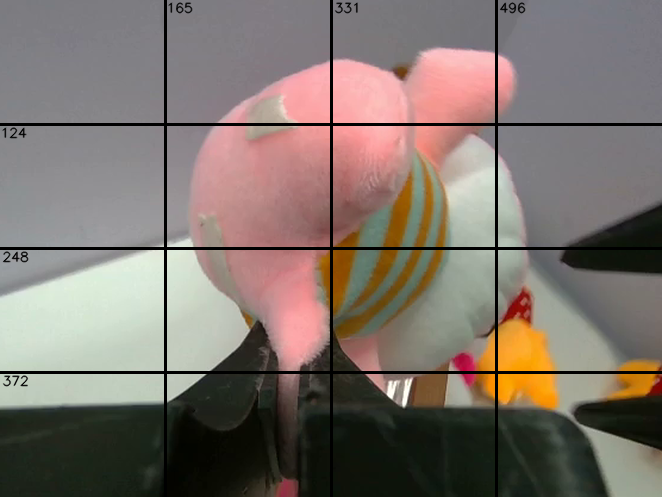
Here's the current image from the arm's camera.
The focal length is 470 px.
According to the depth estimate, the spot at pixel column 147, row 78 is 48.7 centimeters from the camera.
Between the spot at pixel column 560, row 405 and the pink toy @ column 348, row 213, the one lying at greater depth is the spot at pixel column 560, row 405.
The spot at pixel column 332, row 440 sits 3.5 centimeters from the camera.
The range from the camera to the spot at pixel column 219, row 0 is 47.0 centimeters.
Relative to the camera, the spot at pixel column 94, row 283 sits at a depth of 61.5 centimeters.
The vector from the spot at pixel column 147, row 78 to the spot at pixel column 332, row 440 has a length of 52.8 centimeters.
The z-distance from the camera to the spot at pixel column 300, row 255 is 11.3 centimeters.
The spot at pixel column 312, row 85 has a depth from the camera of 10.5 centimeters.
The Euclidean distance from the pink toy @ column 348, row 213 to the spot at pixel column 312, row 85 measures 3.0 centimeters.
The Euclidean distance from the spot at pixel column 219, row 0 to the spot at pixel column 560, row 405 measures 64.5 centimeters.
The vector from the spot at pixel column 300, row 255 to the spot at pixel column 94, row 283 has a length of 59.3 centimeters.
